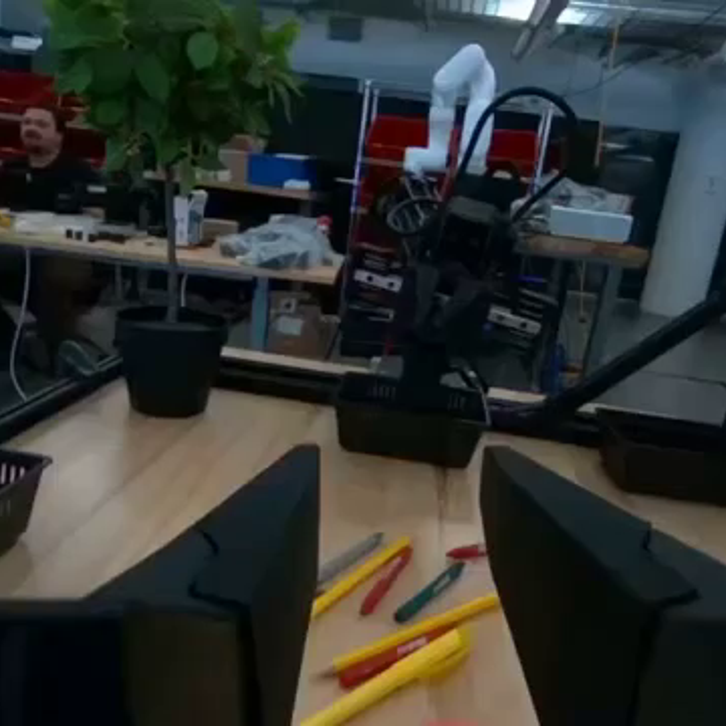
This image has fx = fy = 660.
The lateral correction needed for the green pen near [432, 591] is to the right.
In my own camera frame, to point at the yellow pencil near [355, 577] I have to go down.
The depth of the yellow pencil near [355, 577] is 437 mm.
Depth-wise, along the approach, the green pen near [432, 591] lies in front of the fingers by 263 mm.
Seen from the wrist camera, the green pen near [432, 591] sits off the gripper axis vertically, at 233 mm down.
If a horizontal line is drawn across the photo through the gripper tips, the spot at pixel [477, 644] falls below it.
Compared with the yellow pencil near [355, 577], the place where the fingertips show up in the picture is higher.
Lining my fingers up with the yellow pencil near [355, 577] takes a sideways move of 9 mm to the left.
